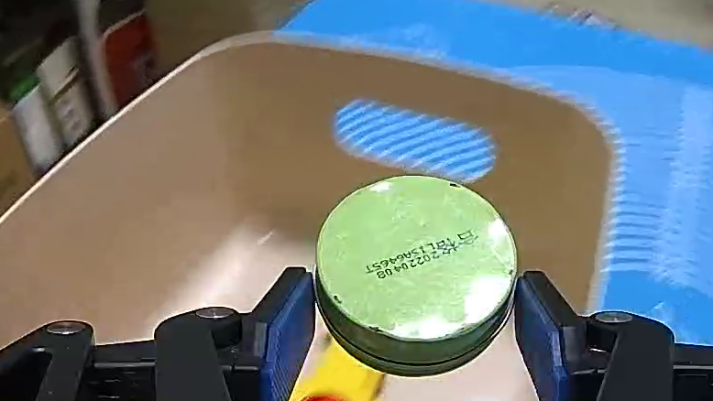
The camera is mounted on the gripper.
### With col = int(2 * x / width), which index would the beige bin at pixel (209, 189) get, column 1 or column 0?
column 0

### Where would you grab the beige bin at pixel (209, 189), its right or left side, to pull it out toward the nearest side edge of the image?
left

